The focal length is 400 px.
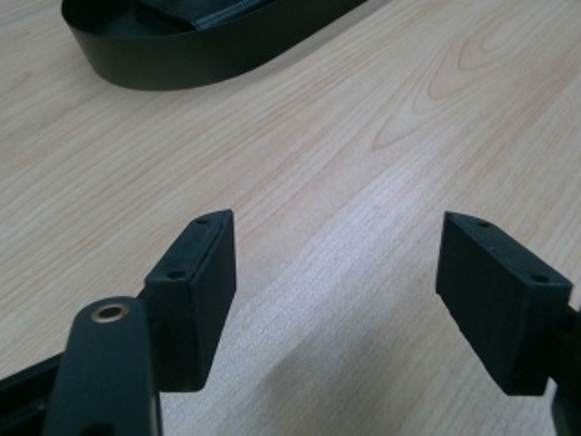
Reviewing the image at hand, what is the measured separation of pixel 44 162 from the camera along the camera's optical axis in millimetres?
199

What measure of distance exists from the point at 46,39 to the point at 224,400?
297 millimetres

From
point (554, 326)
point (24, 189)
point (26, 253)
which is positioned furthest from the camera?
point (24, 189)

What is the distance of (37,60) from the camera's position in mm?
270

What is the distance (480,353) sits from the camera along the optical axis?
3.20 inches

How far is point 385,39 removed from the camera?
0.23m

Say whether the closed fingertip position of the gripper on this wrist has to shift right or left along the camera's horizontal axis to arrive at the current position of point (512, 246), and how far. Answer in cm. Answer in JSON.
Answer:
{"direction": "right", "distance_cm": 3.3}

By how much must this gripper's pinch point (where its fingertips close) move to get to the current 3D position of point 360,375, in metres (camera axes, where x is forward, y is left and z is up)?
(0.004, -0.009, -0.039)

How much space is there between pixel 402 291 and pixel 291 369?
0.147 feet

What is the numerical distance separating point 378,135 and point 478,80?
0.07m

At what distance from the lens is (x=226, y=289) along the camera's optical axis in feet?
0.31

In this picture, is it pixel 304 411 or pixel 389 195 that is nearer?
pixel 304 411

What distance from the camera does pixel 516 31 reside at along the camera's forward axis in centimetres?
21.9

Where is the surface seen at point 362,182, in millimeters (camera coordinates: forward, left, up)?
(164, -30, 15)

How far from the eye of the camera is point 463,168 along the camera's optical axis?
162mm

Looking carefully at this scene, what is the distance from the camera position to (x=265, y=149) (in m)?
0.18

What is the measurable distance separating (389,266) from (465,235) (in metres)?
0.05

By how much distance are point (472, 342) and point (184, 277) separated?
0.205 ft

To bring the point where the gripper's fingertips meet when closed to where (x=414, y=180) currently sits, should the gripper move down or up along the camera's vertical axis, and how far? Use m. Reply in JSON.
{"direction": "up", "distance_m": 0.023}

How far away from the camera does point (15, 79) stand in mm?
257

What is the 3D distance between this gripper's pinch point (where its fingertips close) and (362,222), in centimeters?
4.2

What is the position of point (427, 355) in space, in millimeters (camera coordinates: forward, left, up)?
(118, -42, -41)

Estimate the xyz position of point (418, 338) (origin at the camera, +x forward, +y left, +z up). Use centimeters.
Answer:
(12.1, -4.0, -3.8)

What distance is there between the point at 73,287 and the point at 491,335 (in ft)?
0.47

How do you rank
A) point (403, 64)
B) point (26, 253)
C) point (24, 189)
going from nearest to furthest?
point (26, 253) < point (24, 189) < point (403, 64)

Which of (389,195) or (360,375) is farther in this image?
(389,195)

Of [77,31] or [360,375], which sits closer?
[360,375]
